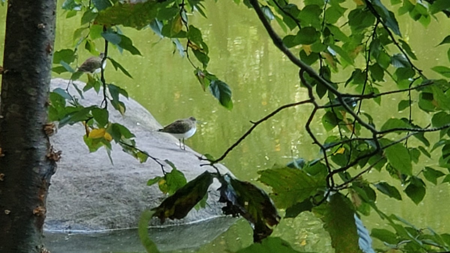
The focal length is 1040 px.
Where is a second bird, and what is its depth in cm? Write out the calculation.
Pixel: (181, 129)
Opposite edges: (158, 131), (196, 126)
Span in the image = √((196 - 158)² + (131 - 126)²) = 38 px
Physical span ≈ 16.4 cm
Distance from the camera = focal length × physical span / span in the image = 1040 × 16.4 / 38 = 448.8 cm
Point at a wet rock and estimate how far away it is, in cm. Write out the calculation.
Pixel: (120, 180)
Opposite edges: (51, 181), (225, 168)
Span in the image = √((225 - 51)² + (181 - 168)²) = 174 px
Physical span ≈ 68.0 cm
Distance from the camera = focal length × physical span / span in the image = 1040 × 68.0 / 174 = 406.4 cm
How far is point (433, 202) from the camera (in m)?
3.802
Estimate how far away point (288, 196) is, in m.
1.545
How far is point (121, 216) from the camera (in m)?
3.879
